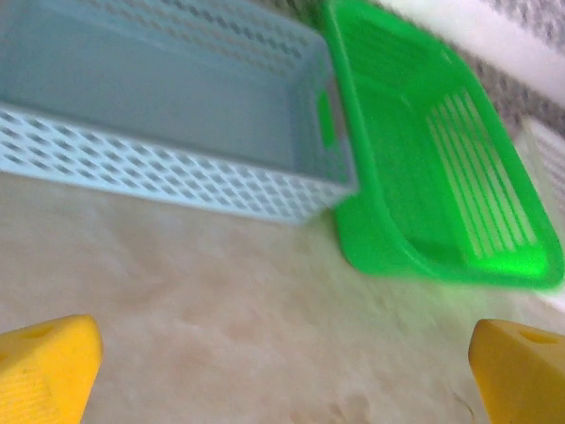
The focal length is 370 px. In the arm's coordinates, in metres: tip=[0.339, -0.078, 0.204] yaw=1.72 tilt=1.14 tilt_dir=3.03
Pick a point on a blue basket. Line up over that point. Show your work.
Blue basket: pixel (151, 85)
Spot straight below the gripper: (133, 409)
Gap right in the picture: about -0.049 m (measured parallel to the ground, though from here the point appears right of the landing spot)
Gap up in the picture: about 0.276 m
Picture right, in the arm's axes = (cos(yaw), sin(yaw)) = (cos(1.72), sin(1.72)) = (-0.149, 0.989)
Picture up, in the arm's axes = (-sin(yaw), cos(yaw)) = (-0.989, -0.149)
Move = gap right * picture right + gap up * picture up = -0.049 * (-0.149, 0.989) + 0.276 * (-0.989, -0.149) = (-0.266, -0.090) m
Goal = tip + move = (0.339, -0.078) + (-0.266, -0.090) = (0.073, -0.168) m
Length of the move = sqrt((-0.266)^2 + (-0.090)^2) = 0.281 m
Already lined up (within 0.02 m)? 0.281 >= 0.02, so no
